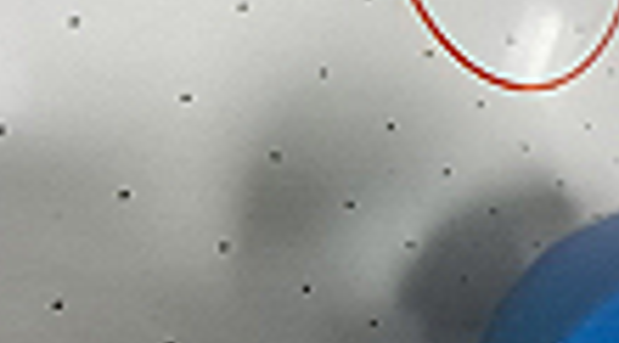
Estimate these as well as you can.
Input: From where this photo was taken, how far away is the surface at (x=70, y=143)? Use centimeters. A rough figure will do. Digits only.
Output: 11
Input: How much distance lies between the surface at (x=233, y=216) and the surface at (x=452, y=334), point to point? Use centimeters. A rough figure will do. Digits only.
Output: 8
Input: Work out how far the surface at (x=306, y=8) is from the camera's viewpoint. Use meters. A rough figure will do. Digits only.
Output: 0.13
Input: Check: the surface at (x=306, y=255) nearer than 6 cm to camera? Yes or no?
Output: no
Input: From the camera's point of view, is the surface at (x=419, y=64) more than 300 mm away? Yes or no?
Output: no
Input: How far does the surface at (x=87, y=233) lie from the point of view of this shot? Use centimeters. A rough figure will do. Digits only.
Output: 11
